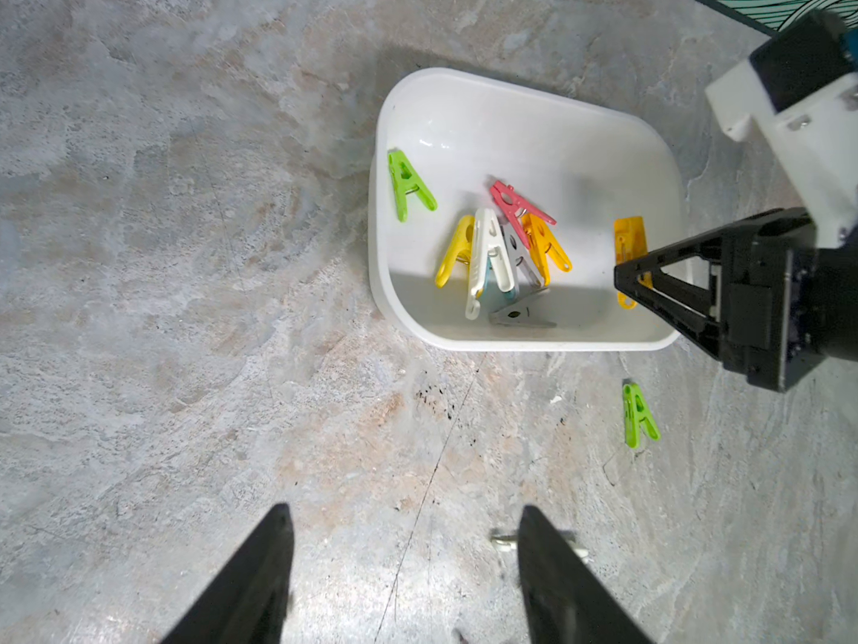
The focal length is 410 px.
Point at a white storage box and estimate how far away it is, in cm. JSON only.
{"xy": [475, 131], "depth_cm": 31.6}
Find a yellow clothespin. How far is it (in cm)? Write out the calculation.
Location: (463, 233)
Edge pixels: (445, 283), (474, 217)
Span in pixels = √((474 - 445)² + (283 - 217)²) = 72 px
Physical span ≈ 5.4 cm
Distance from the camera = focal length · physical span / span in pixels = 410 · 5.4 / 72 = 30.8 cm
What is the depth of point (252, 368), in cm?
25.4
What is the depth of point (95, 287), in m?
0.232
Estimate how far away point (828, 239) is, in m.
0.178
